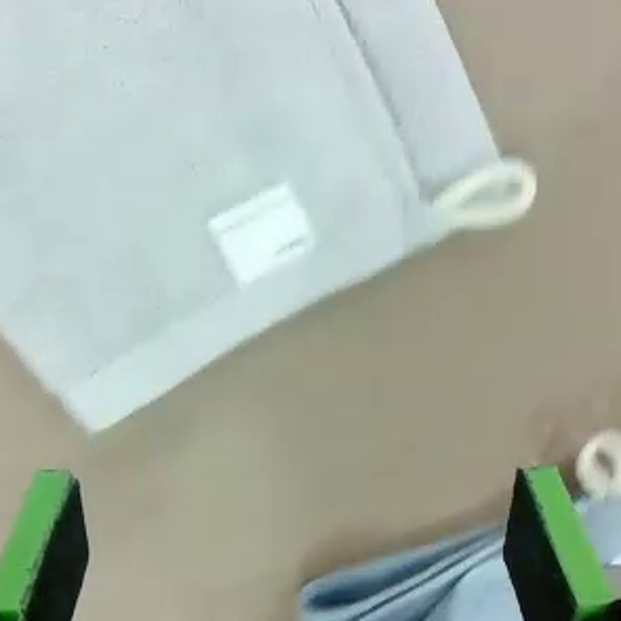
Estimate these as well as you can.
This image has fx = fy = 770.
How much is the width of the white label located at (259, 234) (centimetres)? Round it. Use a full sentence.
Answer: To grasp the white label located at (259, 234), the gripper must open about 3 cm.
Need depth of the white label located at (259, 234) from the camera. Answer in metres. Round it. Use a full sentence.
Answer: The camera sees the white label located at (259, 234) at a depth of 0.27 m.
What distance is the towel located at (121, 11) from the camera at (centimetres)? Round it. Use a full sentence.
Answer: From where the picture was taken, the towel located at (121, 11) is about 24 cm away.
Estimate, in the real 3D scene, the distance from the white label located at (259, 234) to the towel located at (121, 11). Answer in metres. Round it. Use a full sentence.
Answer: The towel located at (121, 11) lies at a distance from the white label located at (259, 234) of about 0.09 m.
